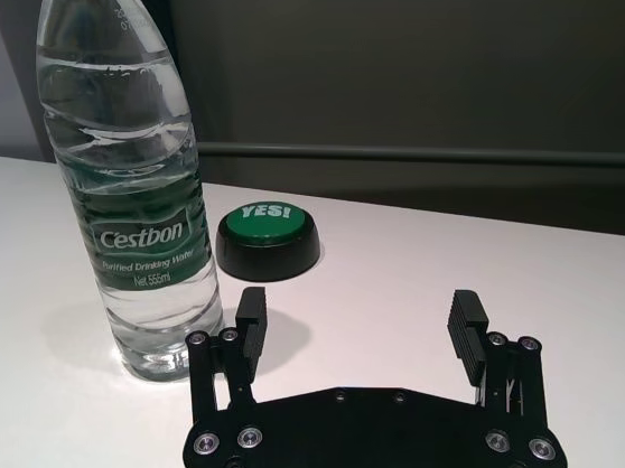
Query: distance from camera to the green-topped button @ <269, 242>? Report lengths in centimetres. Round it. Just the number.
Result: 34
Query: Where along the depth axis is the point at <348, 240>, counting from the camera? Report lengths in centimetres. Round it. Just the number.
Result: 41
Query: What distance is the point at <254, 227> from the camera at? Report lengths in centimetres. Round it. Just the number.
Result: 35
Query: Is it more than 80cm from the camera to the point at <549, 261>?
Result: Nope
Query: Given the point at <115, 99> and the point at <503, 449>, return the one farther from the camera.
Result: point at <115, 99>
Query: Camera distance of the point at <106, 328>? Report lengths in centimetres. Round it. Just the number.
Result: 31
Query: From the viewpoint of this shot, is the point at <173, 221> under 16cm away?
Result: Nope
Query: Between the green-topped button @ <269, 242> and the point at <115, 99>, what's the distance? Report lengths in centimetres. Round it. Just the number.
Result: 18
